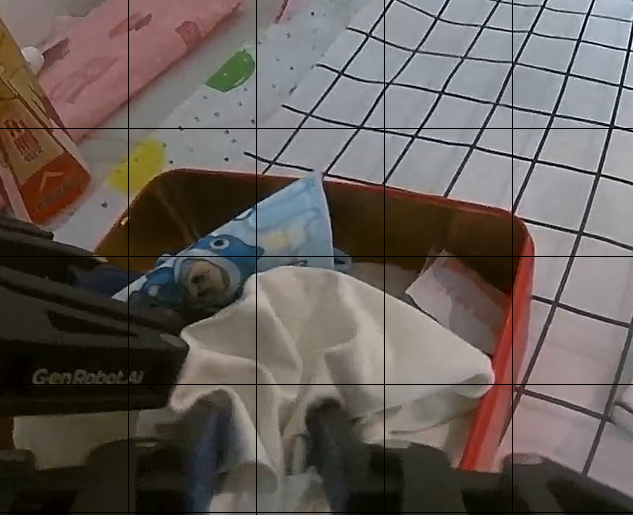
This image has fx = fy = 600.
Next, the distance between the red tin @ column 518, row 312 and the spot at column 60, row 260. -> ~15 centimeters
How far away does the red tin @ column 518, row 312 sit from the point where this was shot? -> ~19 centimeters
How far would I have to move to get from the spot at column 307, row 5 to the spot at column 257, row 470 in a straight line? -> ~47 centimeters
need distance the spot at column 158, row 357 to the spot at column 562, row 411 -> ~17 centimeters
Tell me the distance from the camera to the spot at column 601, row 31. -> ~40 centimeters
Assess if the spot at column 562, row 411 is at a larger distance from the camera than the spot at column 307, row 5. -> No
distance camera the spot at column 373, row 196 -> ~25 centimeters
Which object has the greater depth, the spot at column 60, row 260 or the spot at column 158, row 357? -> The spot at column 60, row 260
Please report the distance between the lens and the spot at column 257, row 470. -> ~13 centimeters
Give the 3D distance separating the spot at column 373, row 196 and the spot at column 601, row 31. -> ~29 centimeters
